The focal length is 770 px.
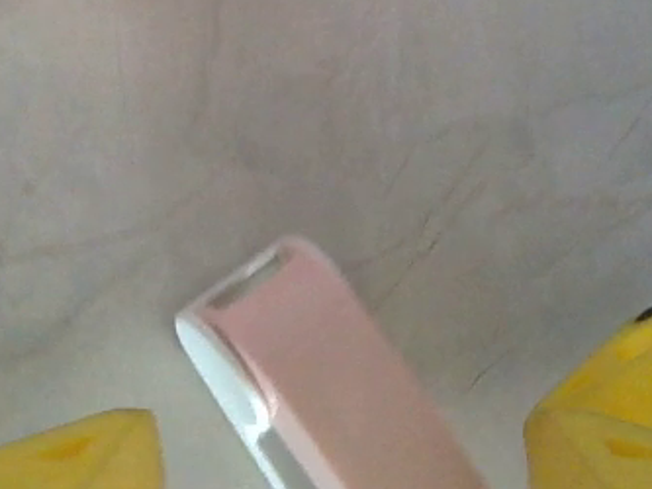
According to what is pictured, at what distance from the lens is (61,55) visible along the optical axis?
5.66 inches

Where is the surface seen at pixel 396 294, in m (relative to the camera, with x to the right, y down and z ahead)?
(0.016, 0.011, 0.180)

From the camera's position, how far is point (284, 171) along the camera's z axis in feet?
0.545

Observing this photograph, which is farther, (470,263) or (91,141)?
(470,263)

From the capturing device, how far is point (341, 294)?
0.139m

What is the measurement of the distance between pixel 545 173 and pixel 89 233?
11.8 cm

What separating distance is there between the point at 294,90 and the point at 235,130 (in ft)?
0.054

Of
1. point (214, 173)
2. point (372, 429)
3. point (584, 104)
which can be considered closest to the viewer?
point (372, 429)

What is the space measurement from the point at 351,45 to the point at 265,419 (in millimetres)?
85

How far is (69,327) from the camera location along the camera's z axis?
0.479ft

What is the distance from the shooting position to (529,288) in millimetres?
199

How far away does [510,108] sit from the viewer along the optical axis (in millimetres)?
196

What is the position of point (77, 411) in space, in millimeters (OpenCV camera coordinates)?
(-46, 31, 147)

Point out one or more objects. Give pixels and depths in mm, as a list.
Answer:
- stapler (339, 423): 133 mm

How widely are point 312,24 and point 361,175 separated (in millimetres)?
36

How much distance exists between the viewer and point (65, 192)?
0.145 metres

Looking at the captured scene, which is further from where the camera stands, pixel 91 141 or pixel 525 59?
pixel 525 59

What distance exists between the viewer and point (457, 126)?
18.8cm
